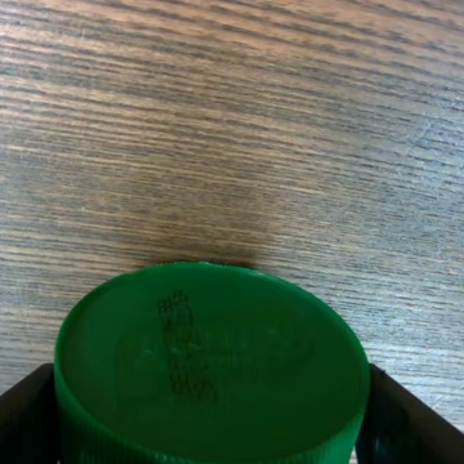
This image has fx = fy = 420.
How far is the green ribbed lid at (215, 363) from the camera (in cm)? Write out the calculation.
Actual size ≈ 6.4 cm
Edge pixels: (54, 363), (366, 363)
Size in the image = 366 − 54 = 312 px
Distance from the camera = focal length × actual size / size in the image = 420 × 6.4 / 312 = 8.6 cm
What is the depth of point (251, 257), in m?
0.12
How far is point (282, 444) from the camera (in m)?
0.07
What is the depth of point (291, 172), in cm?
11.3
